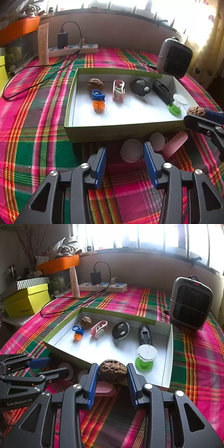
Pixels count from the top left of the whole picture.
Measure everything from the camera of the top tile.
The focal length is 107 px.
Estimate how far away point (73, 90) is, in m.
0.158
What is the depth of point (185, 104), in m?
0.186
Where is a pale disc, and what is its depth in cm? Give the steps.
Position in the image: (131, 150)
Endpoints: (131, 138), (131, 163)
Span in pixels = 163 - 138 = 25 px
True span ≈ 3.0 cm
Depth = focal length × true span / span in pixels = 107 × 3.0 / 25 = 12.8 cm
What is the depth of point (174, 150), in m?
0.128
